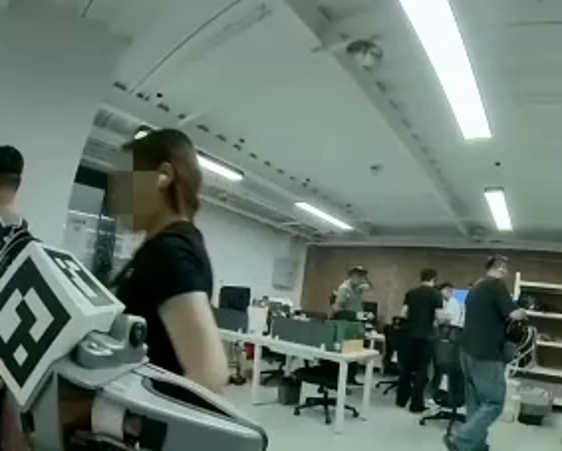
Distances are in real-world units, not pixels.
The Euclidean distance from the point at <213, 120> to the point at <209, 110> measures 19 centimeters.
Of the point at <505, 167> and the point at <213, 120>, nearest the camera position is the point at <505, 167>.
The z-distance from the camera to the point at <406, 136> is 285 centimeters.
